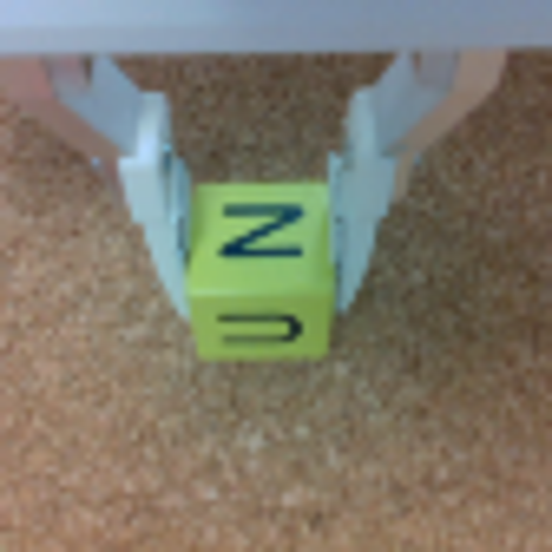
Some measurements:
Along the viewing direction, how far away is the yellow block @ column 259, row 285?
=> 6.6 inches
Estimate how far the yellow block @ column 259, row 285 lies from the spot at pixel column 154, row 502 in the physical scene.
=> 2.7 inches
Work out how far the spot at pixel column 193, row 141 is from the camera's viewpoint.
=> 9.3 inches
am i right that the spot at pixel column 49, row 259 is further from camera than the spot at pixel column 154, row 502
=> yes
